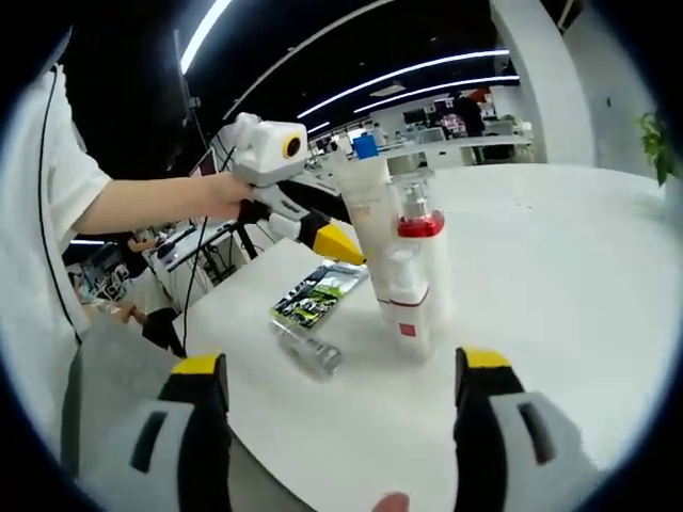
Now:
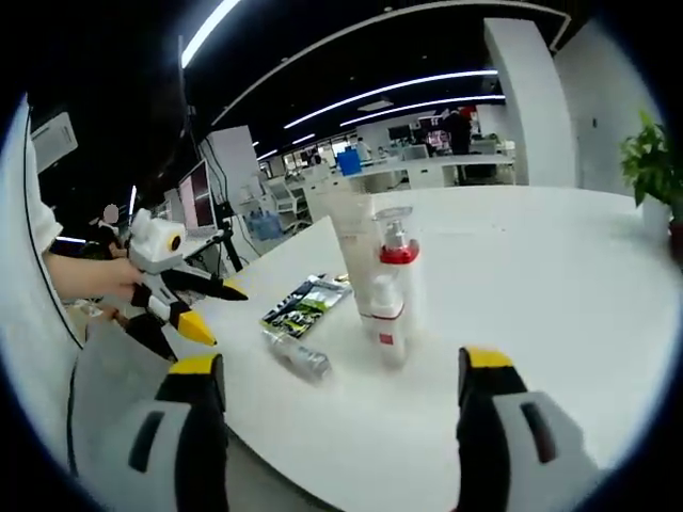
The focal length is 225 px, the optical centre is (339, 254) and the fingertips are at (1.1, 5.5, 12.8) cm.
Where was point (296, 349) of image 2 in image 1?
[305, 341]
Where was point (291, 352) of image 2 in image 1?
[300, 345]
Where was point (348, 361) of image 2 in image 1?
[363, 354]
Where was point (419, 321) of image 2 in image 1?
[447, 308]
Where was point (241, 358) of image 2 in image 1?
[248, 351]
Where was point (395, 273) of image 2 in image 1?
[416, 248]
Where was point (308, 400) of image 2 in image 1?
[317, 398]
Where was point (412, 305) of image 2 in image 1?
[437, 288]
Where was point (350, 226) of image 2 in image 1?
[362, 195]
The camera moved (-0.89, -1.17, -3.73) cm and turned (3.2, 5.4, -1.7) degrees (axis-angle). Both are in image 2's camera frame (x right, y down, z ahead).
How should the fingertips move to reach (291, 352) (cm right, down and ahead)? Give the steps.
Same point in image 1: (300, 345)
Lens distortion: too large to triangulate
Depth ~ 26.3 cm
Right of the camera ~ -6.1 cm
Down from the camera ~ 12.5 cm
Offset = (right, down, depth) - fingertips = (-6.1, 12.5, 26.3) - (1.1, 5.5, 12.8) = (-7.2, 7.0, 13.5) cm
Would the fingertips close on that exact spot? no
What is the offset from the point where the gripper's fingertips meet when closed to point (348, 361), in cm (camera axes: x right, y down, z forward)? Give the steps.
Same point in image 1: (363, 354)
Lens distortion: small
With the camera's turn undone = (363, 354) rotated by (-3.2, -5.4, 1.7) degrees = (339, 369)
Shift in x = 339 - 348 = -9 px, too small to triangulate
Depth ~ 26.1 cm
Right of the camera ~ 1.1 cm
Down from the camera ~ 13.5 cm
Offset = (right, down, depth) - fingertips = (1.1, 13.5, 26.1) - (1.1, 5.5, 12.8) = (0.0, 8.0, 13.3) cm
Would the fingertips close on that exact spot? no
